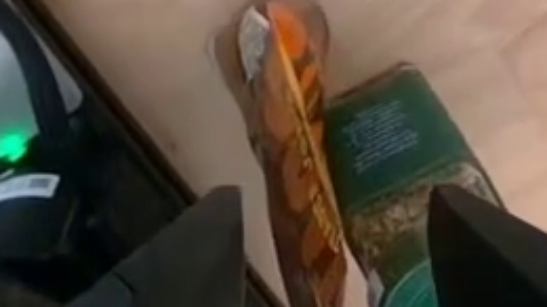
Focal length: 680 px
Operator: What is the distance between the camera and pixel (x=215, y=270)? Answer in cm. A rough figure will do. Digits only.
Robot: 8
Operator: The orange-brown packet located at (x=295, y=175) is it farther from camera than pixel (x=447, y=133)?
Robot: No.
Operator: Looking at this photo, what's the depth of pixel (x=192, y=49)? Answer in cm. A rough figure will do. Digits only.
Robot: 24
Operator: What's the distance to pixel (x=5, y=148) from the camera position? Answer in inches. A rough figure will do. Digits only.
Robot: 8
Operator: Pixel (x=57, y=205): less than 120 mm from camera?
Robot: No.
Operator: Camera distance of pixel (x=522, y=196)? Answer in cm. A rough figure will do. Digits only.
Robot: 28
